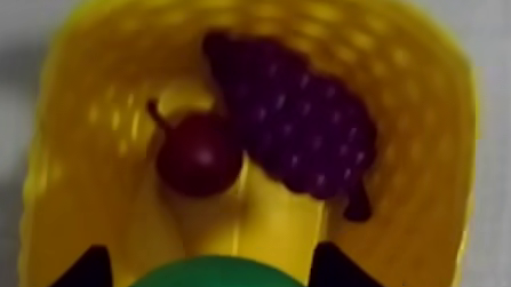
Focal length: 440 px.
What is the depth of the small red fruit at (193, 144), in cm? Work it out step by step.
Physical size ≈ 4.9 cm
Edges: (187, 195), (198, 112)
Size in the image = sqrt((198 - 187)^2 + (195 - 112)^2) = 84 px
Distance = focal length * physical size / size in the image = 440 * 4.9 / 84 = 25.7 cm
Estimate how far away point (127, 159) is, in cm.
27.7
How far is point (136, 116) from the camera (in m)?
0.276
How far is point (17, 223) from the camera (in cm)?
31.2
